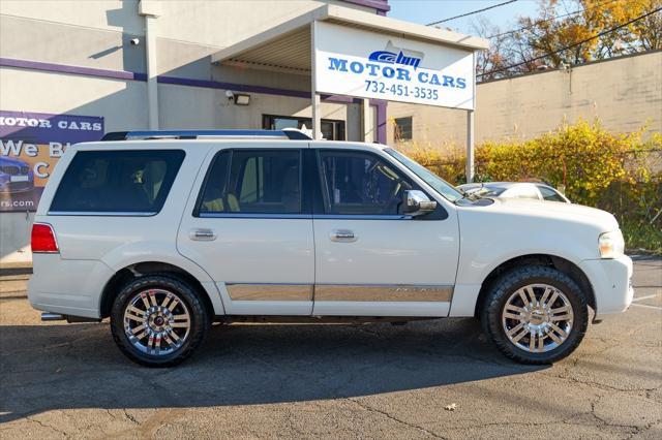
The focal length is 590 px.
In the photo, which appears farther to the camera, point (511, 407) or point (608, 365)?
point (608, 365)

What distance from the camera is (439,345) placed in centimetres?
564

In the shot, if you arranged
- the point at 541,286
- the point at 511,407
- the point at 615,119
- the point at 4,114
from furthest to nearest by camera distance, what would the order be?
the point at 615,119 → the point at 4,114 → the point at 541,286 → the point at 511,407

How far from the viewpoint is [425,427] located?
385cm

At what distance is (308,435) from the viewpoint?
3760 mm

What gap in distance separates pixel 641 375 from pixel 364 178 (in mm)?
2773

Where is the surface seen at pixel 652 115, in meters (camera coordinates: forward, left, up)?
(22.84, -12.54, 4.10)

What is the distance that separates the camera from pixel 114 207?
5129 millimetres

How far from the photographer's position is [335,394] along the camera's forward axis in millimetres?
4441

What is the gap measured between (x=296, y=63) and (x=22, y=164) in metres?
5.97

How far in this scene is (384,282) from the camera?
4.93 m

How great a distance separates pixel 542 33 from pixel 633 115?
1544 cm

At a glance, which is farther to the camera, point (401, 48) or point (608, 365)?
point (401, 48)

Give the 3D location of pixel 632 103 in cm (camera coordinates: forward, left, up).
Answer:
(2331, -1201, 464)

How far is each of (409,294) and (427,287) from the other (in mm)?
168

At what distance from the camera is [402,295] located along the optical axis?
4.95 metres

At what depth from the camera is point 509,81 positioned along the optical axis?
27.6 m

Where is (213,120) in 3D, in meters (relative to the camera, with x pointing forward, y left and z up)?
(12.52, 2.51, 2.14)

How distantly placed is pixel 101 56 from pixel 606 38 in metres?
31.3

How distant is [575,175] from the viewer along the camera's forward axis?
14.5 metres

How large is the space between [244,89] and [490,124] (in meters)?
18.5

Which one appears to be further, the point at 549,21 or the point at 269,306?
the point at 549,21

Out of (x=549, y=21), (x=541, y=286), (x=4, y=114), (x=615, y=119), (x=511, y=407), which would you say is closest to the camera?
(x=511, y=407)
